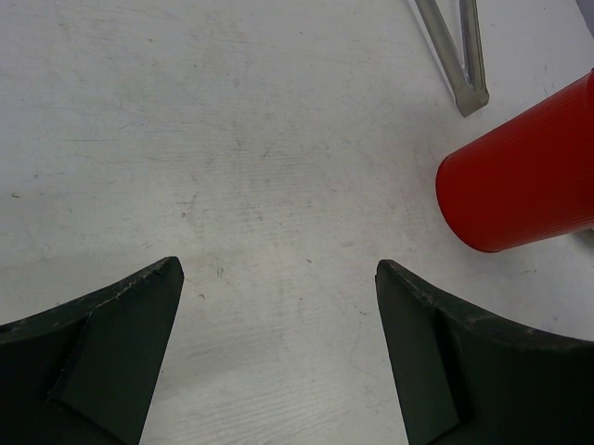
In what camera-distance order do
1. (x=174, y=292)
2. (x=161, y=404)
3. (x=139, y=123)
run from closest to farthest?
(x=174, y=292) → (x=161, y=404) → (x=139, y=123)

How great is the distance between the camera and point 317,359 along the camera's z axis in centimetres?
25.1

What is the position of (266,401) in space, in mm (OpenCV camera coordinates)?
(-15, 112, 230)

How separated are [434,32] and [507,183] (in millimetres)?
208

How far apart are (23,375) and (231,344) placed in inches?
6.91

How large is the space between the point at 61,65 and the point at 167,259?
0.621ft

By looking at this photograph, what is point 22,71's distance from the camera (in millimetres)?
230

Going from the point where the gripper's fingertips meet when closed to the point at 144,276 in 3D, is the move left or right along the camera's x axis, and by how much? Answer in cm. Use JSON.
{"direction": "left", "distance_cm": 4.2}

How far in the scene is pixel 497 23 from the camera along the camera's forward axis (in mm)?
471

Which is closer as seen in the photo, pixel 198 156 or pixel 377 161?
pixel 198 156

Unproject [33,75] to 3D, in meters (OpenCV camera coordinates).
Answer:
(-0.165, -0.097, 0.232)

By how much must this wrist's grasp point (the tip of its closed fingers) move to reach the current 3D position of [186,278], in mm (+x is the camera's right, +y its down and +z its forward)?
(-61, 17, 83)

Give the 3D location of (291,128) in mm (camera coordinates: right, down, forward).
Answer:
(2, -80, 298)

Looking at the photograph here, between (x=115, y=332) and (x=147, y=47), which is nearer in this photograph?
(x=115, y=332)

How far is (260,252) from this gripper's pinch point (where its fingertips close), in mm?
109

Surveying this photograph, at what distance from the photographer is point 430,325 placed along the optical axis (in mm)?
90

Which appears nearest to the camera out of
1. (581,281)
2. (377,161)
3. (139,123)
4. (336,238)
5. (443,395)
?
(443,395)

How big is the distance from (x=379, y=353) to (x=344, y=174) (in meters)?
0.14

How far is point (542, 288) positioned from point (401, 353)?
32.5 cm

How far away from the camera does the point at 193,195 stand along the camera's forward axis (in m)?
0.25

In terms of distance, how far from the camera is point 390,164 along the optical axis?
32.7 cm

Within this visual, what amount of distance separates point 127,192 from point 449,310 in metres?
0.21

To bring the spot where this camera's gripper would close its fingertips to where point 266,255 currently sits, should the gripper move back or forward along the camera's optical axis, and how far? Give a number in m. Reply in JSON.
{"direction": "forward", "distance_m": 0.109}

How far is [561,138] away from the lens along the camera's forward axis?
0.24 meters

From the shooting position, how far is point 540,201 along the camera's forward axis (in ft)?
0.86

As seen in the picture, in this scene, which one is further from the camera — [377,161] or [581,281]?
[581,281]

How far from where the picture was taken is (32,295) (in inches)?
7.83
